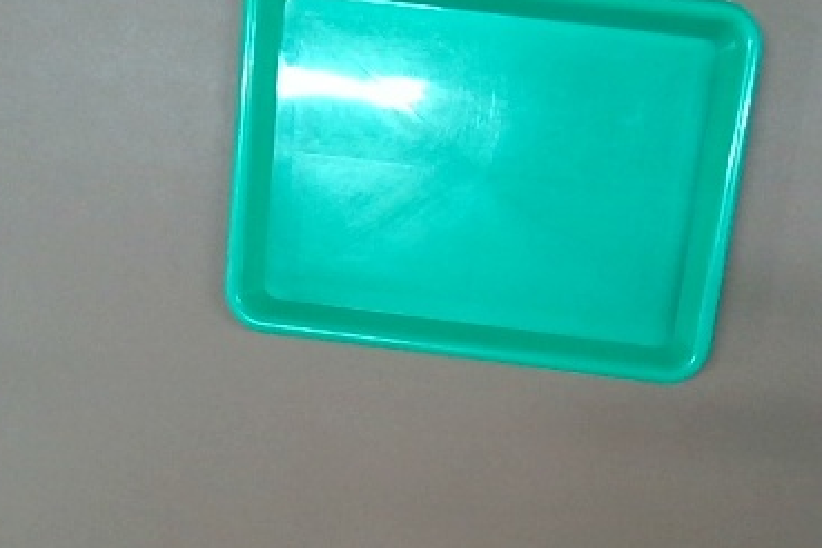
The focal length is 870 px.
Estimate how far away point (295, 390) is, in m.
0.64
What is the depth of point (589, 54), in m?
0.58
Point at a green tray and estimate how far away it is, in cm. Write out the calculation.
Location: (488, 168)
Edges: (240, 140), (734, 196)
Apparent size = sqrt((734 - 240)^2 + (196 - 140)^2) = 497 px
Real size ≈ 33.3 cm
Distance = focal length * real size / apparent size = 870 * 33.3 / 497 = 58.3 cm
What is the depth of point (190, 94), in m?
0.60
